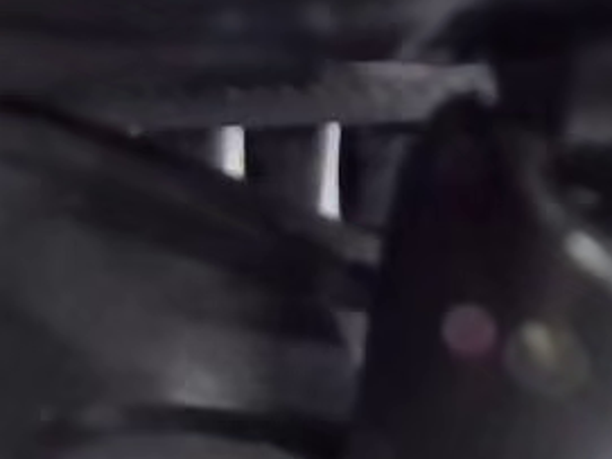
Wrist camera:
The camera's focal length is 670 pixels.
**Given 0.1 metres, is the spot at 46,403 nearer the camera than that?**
yep

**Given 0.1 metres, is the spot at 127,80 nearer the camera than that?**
yep

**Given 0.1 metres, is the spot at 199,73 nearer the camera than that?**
yep

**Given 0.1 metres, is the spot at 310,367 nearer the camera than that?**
yep

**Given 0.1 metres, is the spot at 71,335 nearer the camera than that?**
yep

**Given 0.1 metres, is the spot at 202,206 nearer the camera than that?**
yep

